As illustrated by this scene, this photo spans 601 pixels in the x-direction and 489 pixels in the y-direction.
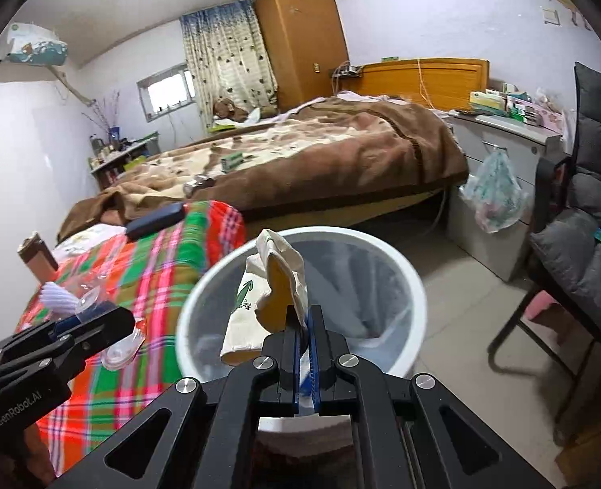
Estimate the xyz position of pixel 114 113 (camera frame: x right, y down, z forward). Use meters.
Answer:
(-2.075, -1.487, 1.880)

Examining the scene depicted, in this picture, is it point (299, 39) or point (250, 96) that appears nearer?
point (299, 39)

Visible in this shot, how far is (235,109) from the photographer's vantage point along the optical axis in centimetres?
228.9

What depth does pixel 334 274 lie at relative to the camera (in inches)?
12.87

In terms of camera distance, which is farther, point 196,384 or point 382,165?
point 382,165

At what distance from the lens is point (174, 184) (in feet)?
2.954

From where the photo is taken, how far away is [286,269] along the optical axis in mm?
109

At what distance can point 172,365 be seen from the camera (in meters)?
0.184

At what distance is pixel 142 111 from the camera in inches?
80.56

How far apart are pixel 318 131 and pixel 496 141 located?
2.791 feet

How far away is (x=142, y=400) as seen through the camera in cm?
15.3

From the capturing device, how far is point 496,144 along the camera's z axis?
0.565 meters

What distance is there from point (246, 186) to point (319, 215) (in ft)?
0.771

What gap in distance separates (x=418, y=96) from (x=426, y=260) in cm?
97.7

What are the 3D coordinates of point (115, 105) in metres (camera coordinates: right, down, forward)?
(-2.051, -1.570, 1.838)

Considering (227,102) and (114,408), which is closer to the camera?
(114,408)

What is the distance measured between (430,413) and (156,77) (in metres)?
3.114

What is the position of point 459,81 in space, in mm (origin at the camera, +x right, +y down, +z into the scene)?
(785, -815, 831)

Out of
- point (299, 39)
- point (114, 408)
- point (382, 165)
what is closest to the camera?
point (114, 408)

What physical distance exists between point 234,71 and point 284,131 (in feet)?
5.288

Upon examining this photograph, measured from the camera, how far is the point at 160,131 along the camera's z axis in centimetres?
225.0

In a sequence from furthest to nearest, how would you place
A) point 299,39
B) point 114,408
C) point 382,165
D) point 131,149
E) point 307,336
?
point 131,149, point 299,39, point 382,165, point 114,408, point 307,336

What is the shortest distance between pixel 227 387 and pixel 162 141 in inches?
117.11
